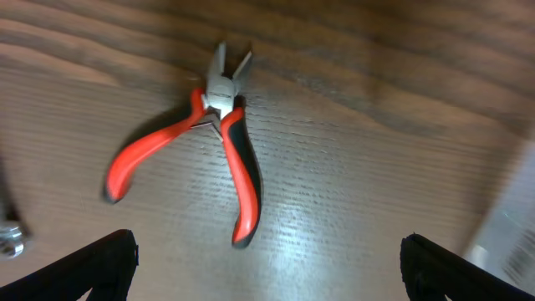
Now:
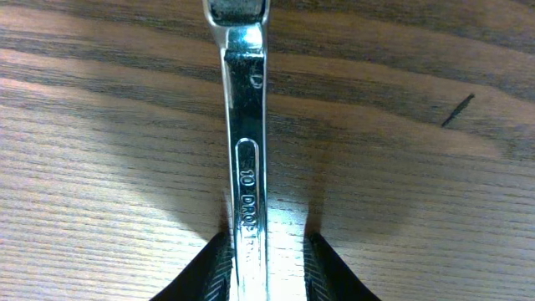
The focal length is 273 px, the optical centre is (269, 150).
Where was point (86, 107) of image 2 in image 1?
out of view
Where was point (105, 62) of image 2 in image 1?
out of view
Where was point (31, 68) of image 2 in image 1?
out of view
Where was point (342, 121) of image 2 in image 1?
[25, 58]
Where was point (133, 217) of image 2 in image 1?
out of view
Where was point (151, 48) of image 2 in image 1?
out of view
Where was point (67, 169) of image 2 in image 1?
out of view
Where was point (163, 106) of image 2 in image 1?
out of view
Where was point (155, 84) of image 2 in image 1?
out of view
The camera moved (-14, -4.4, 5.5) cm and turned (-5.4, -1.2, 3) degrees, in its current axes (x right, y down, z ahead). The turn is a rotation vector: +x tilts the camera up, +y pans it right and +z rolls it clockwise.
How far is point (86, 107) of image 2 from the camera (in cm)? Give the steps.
Match in image 1: out of view, so can't triangulate
Depth by eye ≈ 7.4 cm
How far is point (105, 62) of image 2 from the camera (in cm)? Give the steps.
Match in image 1: out of view, so can't triangulate
Depth by eye ≈ 6.9 cm
